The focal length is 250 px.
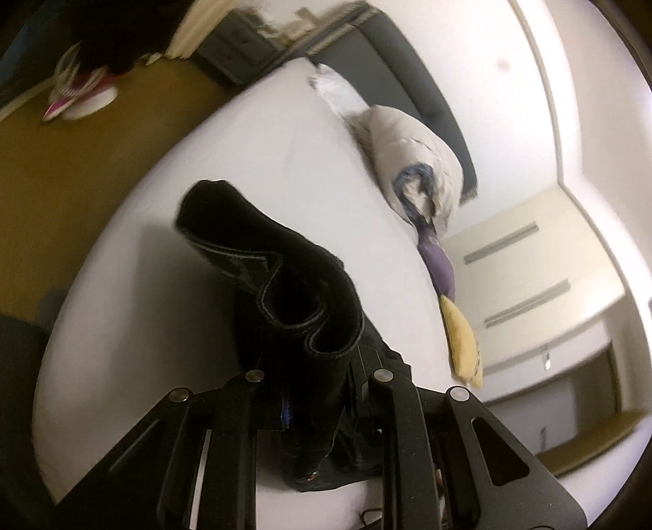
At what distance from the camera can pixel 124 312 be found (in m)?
0.165

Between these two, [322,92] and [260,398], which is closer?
[260,398]

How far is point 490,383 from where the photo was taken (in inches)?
84.61

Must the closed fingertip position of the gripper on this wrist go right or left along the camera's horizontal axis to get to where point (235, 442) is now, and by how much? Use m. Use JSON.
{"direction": "left", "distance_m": 0.020}

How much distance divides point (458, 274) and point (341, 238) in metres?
2.762

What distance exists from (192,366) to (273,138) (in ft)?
1.650

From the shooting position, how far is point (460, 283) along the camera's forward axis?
2.713m

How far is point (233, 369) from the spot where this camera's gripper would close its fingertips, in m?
0.144

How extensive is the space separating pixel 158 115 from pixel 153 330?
4.365ft

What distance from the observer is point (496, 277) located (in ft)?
8.035

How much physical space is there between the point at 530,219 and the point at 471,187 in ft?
3.640

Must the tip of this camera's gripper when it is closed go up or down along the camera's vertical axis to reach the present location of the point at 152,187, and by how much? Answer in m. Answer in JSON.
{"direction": "up", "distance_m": 0.124}

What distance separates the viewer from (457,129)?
178.9 cm

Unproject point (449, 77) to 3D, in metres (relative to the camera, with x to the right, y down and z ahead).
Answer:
(1.123, -1.623, 1.515)

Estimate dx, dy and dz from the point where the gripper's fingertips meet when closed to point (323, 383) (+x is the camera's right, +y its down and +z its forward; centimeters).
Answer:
(0.1, 0.2, -5.8)

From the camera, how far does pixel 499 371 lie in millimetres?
2119

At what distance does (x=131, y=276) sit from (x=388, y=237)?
2.873 feet

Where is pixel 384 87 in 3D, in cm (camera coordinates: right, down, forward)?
(50.2, -139.1, 156.7)

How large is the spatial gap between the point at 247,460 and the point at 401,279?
0.872m

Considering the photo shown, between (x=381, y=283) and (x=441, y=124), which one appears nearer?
(x=381, y=283)

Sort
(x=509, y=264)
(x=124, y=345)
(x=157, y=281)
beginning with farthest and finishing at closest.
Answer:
1. (x=509, y=264)
2. (x=157, y=281)
3. (x=124, y=345)

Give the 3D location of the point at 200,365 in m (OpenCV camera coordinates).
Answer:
(-0.110, 0.093, 0.199)

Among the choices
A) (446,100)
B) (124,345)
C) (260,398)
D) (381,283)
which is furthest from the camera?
(446,100)

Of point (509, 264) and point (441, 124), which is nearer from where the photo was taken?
point (441, 124)

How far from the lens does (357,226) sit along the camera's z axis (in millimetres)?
714

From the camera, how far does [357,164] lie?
103.7cm

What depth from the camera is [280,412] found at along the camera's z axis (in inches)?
2.52
